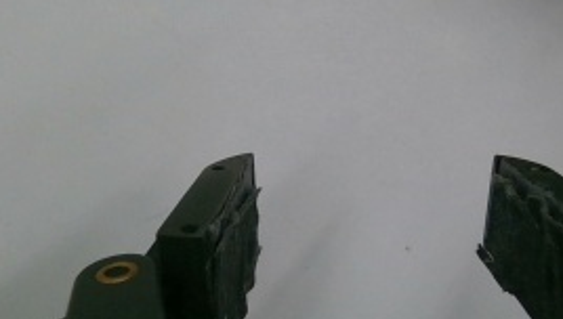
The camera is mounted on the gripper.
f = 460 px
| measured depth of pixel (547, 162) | 19.2 centimetres |
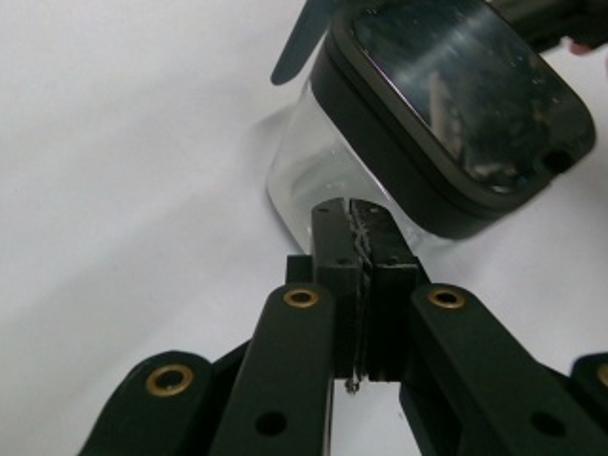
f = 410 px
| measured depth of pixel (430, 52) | 11.9 centimetres |
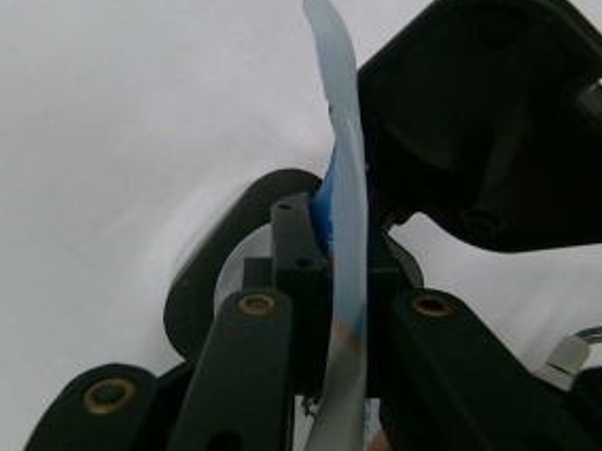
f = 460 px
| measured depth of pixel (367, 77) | 11.0 centimetres |
